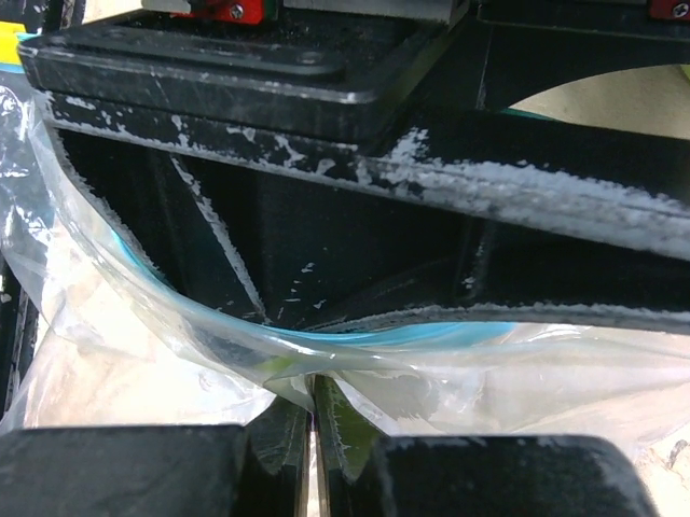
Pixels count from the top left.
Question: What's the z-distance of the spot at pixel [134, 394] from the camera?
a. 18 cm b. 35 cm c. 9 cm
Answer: a

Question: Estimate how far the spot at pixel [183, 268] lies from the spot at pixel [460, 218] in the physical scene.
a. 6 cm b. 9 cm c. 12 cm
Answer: a

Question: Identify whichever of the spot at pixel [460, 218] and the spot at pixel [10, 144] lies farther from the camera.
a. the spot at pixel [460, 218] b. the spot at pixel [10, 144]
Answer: b

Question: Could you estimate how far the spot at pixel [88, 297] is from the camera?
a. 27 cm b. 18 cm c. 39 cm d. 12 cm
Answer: b

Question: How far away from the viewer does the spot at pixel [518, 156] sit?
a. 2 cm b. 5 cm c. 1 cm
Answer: b

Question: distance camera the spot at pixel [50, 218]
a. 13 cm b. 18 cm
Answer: b

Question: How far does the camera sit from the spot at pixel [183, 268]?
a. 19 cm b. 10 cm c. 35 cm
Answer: b

